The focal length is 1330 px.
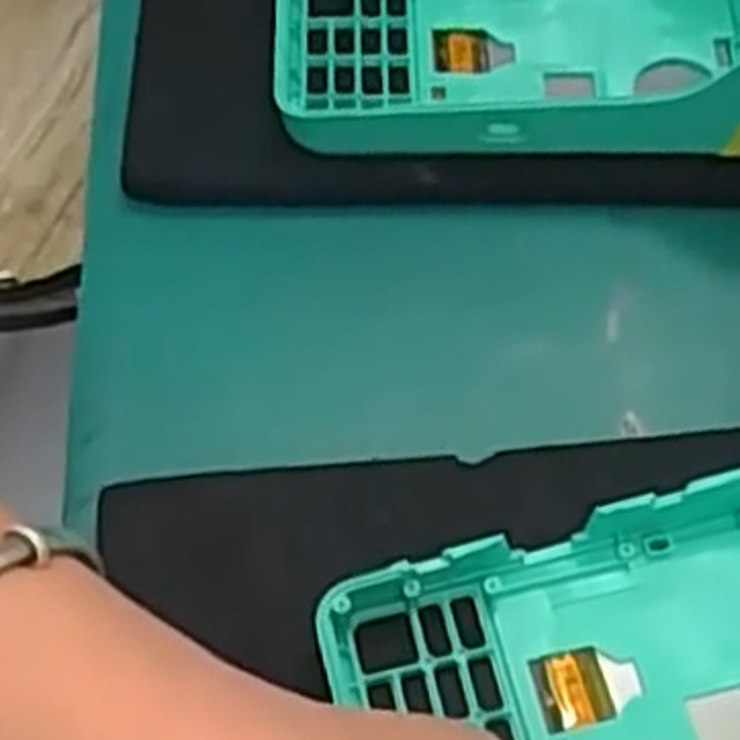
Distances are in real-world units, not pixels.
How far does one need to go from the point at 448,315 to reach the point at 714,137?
0.097 meters

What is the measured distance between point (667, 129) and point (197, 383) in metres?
0.163

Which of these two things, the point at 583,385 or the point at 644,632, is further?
the point at 583,385

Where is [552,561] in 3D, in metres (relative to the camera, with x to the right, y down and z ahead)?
(0.046, 0.048, 0.334)

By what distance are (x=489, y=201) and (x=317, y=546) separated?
121mm

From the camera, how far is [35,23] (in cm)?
79.9

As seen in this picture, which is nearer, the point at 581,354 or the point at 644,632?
the point at 644,632

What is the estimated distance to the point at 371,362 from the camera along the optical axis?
422 mm

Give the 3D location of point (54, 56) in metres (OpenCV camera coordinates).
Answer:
(-0.182, -0.181, 0.786)

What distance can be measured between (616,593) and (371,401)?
0.123 metres

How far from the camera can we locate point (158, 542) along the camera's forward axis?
0.356m

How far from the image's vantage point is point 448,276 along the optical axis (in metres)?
0.414

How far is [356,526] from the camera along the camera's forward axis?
36.0 centimetres

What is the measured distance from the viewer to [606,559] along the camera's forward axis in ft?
1.090

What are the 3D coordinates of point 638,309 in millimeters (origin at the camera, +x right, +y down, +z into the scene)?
(84, -19, 411)

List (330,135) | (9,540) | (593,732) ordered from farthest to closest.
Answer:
1. (330,135)
2. (593,732)
3. (9,540)

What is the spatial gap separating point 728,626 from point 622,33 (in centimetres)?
20.1

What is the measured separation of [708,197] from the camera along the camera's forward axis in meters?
0.406

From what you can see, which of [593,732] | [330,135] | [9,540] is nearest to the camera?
[9,540]

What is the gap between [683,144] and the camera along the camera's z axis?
399mm

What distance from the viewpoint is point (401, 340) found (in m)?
0.420

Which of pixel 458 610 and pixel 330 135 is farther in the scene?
pixel 330 135

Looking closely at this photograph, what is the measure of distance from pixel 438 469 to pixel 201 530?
0.214 ft
